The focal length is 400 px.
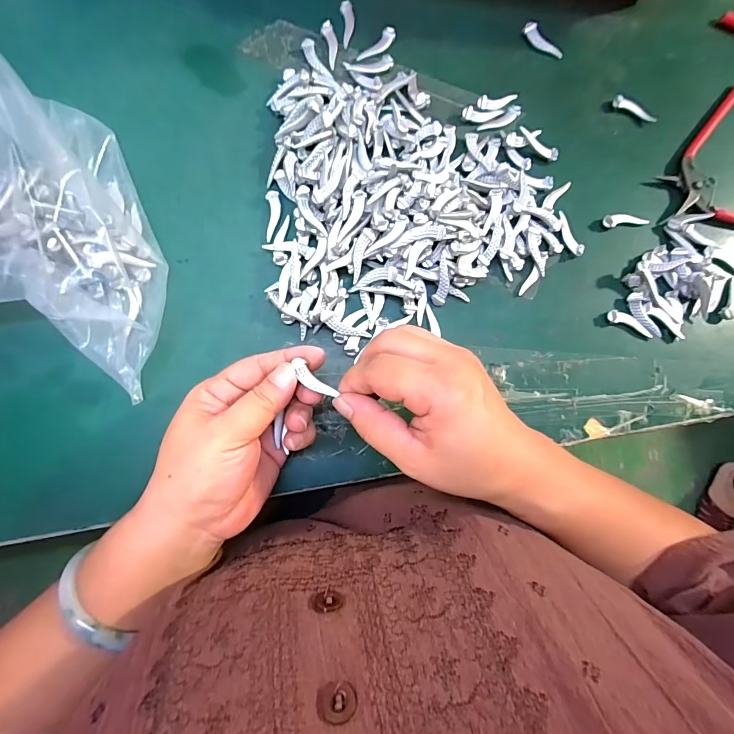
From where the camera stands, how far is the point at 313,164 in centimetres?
29.9

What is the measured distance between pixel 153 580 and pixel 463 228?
0.963 feet

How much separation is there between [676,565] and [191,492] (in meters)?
0.265

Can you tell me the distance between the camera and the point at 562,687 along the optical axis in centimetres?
14.5

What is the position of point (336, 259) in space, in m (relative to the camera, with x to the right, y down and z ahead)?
(-0.022, -0.077, 0.286)

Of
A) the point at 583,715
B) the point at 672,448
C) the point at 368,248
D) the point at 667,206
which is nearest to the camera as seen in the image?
the point at 583,715

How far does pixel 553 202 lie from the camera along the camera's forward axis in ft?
1.049

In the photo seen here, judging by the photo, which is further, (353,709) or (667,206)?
(667,206)

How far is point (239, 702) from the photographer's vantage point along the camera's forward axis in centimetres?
14.6

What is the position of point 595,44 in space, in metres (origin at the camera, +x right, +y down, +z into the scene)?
(0.200, -0.283, 0.349)

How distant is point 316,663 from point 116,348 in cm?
23.3

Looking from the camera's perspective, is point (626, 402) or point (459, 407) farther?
point (626, 402)

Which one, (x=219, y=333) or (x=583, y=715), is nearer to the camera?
(x=583, y=715)

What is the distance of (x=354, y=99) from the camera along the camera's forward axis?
31.1 centimetres

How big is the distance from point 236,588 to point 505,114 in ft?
1.266

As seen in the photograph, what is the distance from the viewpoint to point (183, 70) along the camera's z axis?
313 millimetres

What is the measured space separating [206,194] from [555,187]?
27.7 cm

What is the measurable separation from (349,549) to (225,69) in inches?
14.41

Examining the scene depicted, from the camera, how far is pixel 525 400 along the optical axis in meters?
0.299

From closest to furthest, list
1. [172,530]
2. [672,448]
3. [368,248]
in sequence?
[172,530] < [368,248] < [672,448]

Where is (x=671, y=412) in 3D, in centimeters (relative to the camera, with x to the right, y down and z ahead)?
(23.5, 3.5, 30.7)

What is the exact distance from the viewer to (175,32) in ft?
1.045

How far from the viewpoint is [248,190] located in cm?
30.7
